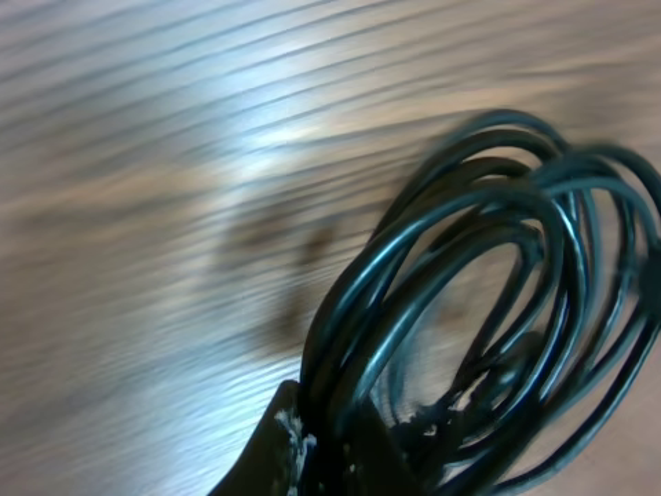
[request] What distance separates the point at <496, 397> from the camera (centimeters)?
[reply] 17.0 centimeters
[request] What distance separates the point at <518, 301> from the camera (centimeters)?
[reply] 20.8 centimeters
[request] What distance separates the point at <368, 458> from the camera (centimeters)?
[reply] 6.3 centimeters
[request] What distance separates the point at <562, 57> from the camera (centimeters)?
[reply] 20.2 centimeters
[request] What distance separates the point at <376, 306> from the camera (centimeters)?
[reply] 9.6 centimeters
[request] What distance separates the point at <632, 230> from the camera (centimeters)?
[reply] 23.1 centimeters
